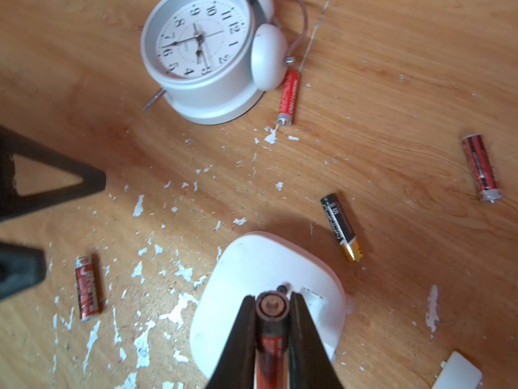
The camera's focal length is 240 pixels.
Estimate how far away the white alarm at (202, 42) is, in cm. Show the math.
Physical size ≈ 13.3 cm
Edge pixels: (148, 17), (282, 79)
Apparent size = √((282 - 148)² + (79 - 17)²) = 148 px
Distance from the camera = focal length × physical size / apparent size = 240 × 13.3 / 148 = 21.6 cm
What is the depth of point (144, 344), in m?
0.197
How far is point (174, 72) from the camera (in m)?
0.209
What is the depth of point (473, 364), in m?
0.158
